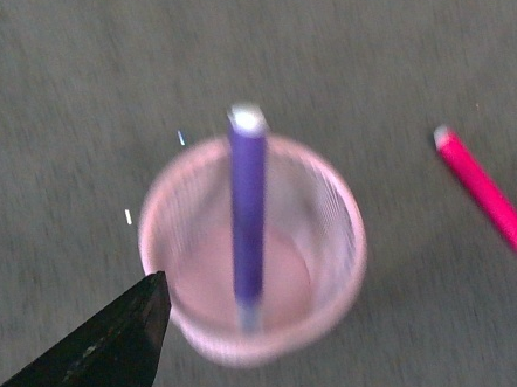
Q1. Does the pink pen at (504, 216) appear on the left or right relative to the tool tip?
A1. Right

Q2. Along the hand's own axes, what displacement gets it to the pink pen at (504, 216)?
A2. Right by 12.7 centimetres, down by 10.7 centimetres, forward by 19.7 centimetres

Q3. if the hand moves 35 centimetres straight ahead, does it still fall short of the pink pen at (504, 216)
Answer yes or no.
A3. No

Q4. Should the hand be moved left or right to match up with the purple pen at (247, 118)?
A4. Left

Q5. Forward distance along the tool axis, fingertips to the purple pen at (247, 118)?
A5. 10.0 centimetres

